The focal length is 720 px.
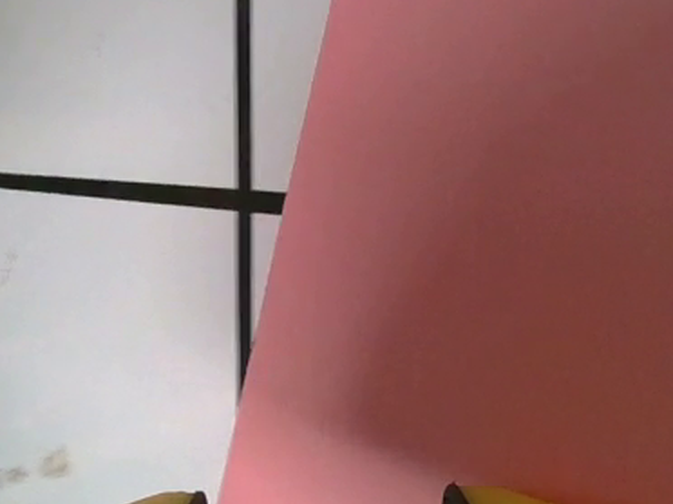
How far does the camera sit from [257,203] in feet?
0.414

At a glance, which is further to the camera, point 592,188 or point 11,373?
point 11,373

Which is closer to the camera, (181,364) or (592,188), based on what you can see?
(592,188)

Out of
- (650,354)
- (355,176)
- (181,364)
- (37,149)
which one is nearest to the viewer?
(650,354)

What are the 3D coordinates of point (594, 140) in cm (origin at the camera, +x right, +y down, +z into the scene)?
(3.2, -1.4, 9.0)

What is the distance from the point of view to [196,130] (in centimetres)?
13.3

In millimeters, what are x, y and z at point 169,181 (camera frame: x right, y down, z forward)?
(-33, -14, 139)

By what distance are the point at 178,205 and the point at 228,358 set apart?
0.031 metres

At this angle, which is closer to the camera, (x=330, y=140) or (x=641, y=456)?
(x=641, y=456)

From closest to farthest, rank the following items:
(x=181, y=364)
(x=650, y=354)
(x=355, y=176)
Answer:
1. (x=650, y=354)
2. (x=355, y=176)
3. (x=181, y=364)

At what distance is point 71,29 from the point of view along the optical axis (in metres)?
0.151

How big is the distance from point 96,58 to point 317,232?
67 millimetres

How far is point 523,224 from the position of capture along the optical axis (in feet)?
0.317

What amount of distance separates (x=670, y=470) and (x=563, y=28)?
57 mm

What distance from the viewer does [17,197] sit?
171 mm

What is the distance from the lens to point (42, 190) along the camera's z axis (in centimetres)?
16.5

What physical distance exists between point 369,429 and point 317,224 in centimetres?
3.4

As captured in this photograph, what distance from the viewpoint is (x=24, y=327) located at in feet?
0.580

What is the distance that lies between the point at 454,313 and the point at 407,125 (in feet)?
0.093

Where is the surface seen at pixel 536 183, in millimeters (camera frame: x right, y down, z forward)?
(26, -9, 95)

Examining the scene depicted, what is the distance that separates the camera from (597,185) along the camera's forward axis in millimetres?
90

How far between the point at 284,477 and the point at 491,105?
74 millimetres

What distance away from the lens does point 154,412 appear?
150mm
